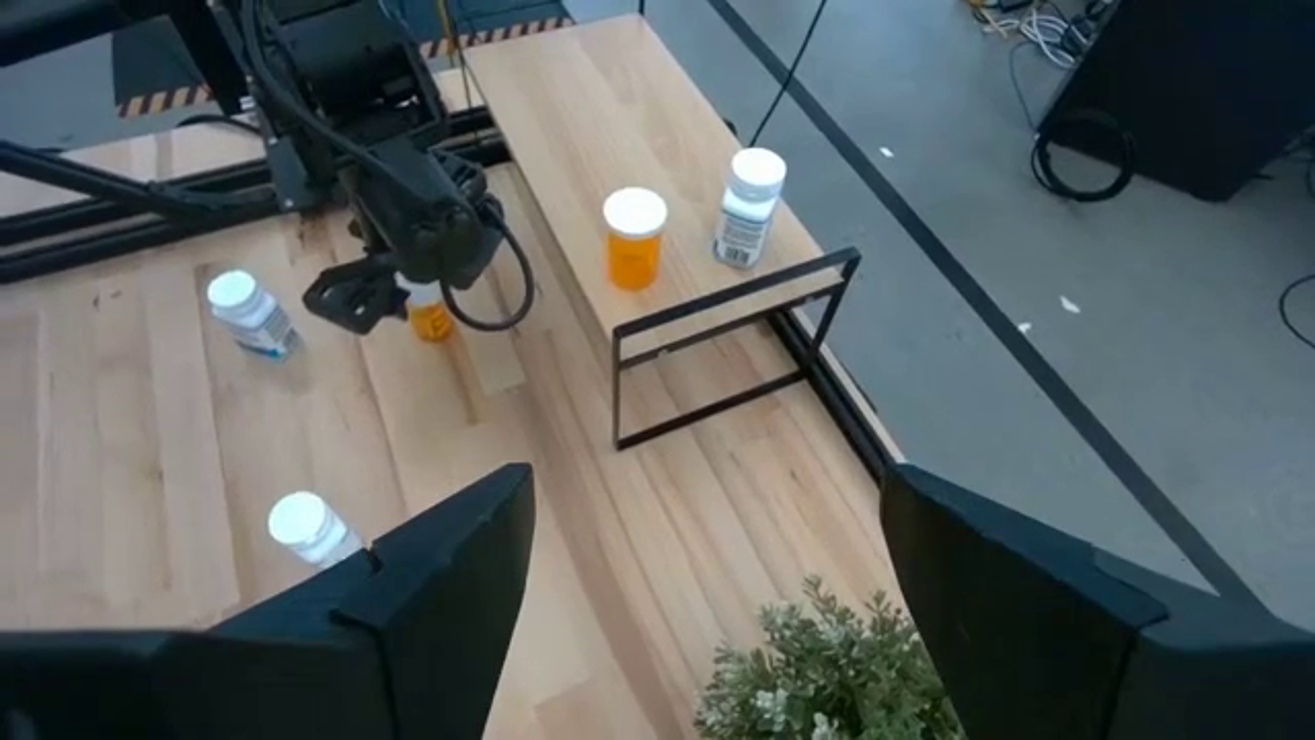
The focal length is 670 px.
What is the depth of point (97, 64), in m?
2.137
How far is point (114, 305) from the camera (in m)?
0.656
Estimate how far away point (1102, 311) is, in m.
1.844
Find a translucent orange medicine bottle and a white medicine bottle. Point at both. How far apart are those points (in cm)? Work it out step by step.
Translucent orange medicine bottle: at (631, 206), depth ≈ 47.5 cm
White medicine bottle: at (309, 527), depth ≈ 47.1 cm
Offset across the image ≈ 32.2 cm
Depth offset = 47.5 - 47.1 = 0.4 cm
Distance = √(offset across the image² + depth offset²) = √(32.2² + 0.4²) = 32.2 cm
